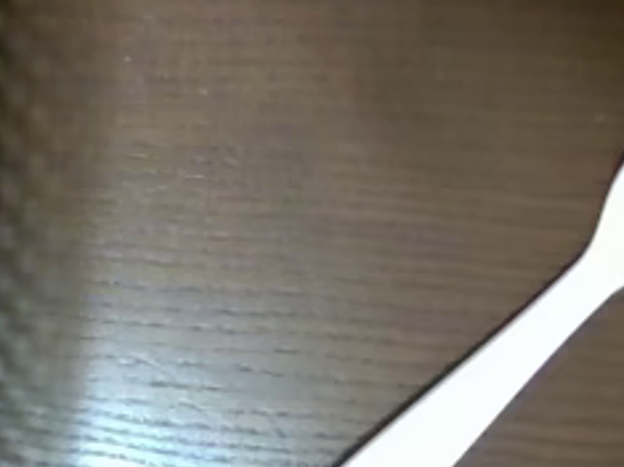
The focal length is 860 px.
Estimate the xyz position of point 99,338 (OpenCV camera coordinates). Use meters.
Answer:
(-0.057, 0.029, 0.230)

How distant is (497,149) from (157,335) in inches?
3.97

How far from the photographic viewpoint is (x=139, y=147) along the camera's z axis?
0.23 meters

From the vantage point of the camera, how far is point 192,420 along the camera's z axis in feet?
0.76

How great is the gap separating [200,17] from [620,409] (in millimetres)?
149

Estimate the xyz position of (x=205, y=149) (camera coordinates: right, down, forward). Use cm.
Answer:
(-2.7, -2.1, 22.5)

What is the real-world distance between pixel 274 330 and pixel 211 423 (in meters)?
0.03

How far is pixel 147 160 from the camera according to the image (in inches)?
8.89

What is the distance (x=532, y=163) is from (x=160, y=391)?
0.11 metres

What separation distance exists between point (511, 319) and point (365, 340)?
0.04 metres

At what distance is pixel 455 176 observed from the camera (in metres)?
0.22

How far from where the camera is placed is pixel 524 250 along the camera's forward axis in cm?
22.4

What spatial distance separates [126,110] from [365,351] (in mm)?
88

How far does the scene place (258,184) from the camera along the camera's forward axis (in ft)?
0.74

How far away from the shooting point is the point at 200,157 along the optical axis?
225 mm

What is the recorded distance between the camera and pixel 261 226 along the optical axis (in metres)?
0.23

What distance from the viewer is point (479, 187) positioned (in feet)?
0.73

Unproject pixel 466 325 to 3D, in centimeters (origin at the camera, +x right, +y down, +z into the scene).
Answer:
(4.0, 2.4, 22.6)
